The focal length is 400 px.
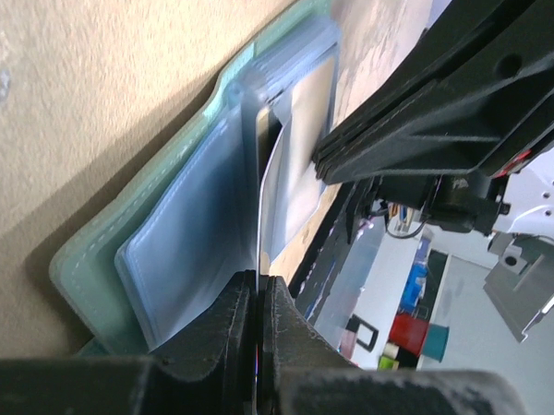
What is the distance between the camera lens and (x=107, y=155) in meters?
0.097

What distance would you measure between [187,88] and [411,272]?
2.988 m

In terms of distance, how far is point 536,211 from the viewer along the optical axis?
1.322ft

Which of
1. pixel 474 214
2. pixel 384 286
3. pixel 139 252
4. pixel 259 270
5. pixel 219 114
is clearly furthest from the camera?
pixel 384 286

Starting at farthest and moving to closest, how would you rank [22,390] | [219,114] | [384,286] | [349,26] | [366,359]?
[384,286] → [366,359] → [349,26] → [219,114] → [22,390]

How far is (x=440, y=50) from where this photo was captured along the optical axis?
0.153 m

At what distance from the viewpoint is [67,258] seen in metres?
0.084

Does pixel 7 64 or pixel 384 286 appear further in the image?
pixel 384 286

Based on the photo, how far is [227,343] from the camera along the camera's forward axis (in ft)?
0.265

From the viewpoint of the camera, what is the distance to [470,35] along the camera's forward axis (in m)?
0.149

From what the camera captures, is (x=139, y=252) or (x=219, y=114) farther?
(x=219, y=114)

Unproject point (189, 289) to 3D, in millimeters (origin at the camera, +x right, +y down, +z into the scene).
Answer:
(-28, 26, 125)

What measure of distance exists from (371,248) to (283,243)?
2.235ft

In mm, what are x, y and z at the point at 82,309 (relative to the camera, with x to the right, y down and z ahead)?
(-44, 23, 90)

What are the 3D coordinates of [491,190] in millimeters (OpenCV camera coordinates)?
(229, -18, 421)

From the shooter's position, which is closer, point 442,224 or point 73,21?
point 73,21

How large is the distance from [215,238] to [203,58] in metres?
0.057

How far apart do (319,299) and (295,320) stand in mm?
330

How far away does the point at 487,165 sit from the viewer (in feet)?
0.630

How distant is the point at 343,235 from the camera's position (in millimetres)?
438

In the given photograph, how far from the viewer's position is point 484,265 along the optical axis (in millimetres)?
2827

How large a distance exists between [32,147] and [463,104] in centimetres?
15.5

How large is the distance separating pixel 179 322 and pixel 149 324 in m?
0.018
